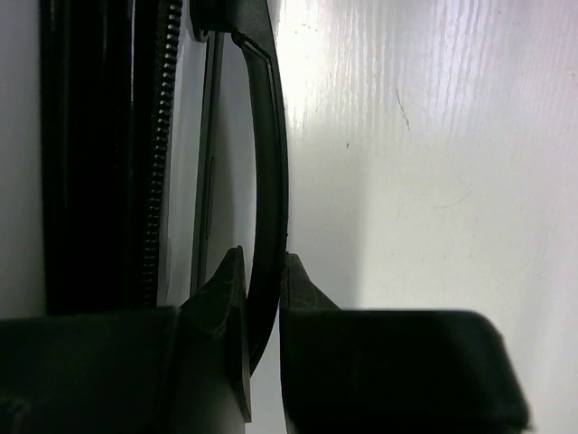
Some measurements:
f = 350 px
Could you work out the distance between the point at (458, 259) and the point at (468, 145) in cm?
6.4
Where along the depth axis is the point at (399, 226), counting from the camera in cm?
19.7
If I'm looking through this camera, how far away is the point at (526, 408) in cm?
3.0
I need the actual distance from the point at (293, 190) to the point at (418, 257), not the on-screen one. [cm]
8.1
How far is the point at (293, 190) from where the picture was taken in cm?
19.3
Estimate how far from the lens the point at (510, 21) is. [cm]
17.7
